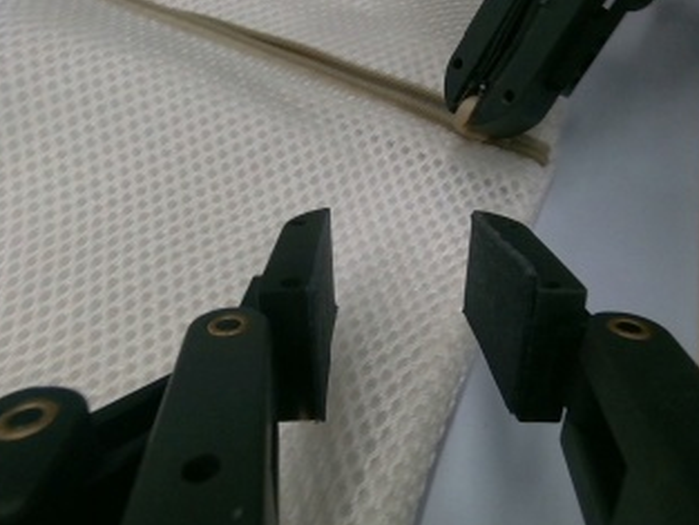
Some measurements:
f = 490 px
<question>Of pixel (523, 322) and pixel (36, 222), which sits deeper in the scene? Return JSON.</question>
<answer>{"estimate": "pixel (36, 222)"}</answer>
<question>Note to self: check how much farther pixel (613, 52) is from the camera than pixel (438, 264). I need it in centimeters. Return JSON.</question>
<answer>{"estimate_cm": 6.7}</answer>
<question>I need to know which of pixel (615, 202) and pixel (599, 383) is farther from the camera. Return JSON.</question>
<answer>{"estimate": "pixel (615, 202)"}</answer>
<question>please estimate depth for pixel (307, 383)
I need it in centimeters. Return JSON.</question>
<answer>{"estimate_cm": 7.2}</answer>
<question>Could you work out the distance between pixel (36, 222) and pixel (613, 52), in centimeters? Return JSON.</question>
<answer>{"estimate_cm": 20.4}</answer>
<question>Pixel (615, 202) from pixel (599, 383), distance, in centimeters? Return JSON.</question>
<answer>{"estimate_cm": 10.5}</answer>
